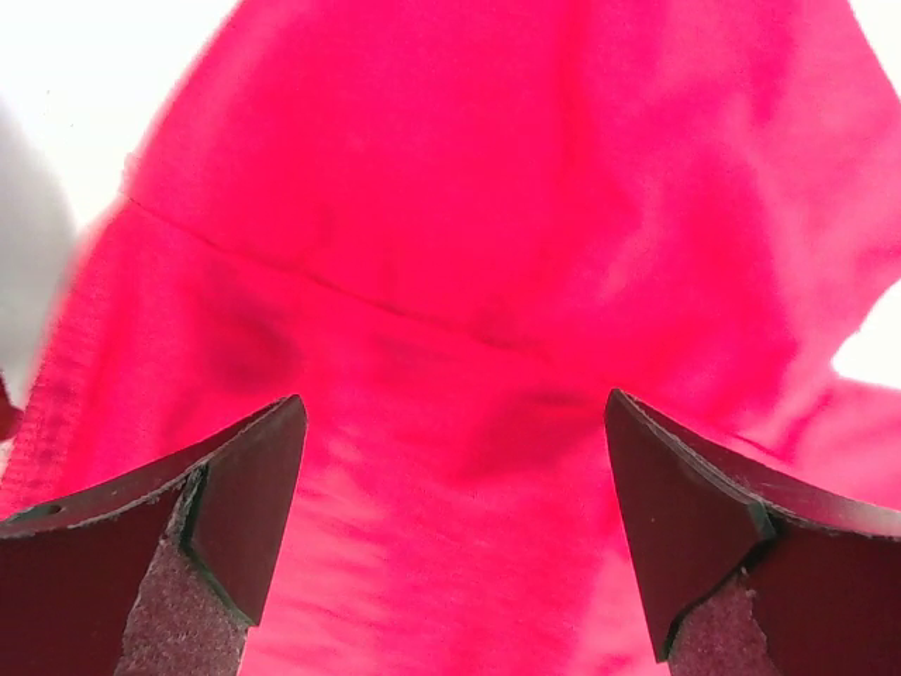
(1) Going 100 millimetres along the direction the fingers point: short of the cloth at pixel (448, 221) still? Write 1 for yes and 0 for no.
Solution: 0
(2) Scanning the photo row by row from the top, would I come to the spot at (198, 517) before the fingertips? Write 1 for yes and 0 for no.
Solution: 0.
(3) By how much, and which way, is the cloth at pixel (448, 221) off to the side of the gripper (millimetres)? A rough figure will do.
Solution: 1 millimetre to the left.
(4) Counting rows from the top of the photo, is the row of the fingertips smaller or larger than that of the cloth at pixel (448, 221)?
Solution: The row number is larger for the fingertips.
